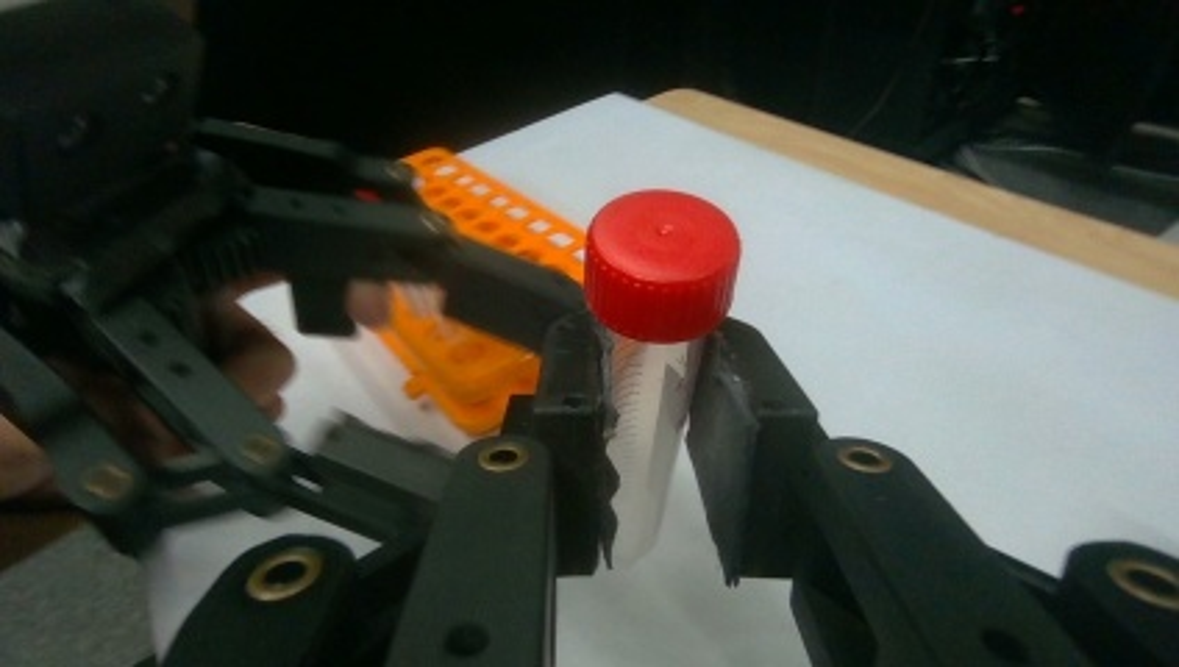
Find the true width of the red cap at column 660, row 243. 1.7 centimetres.
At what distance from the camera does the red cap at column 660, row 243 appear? 7.2 centimetres.
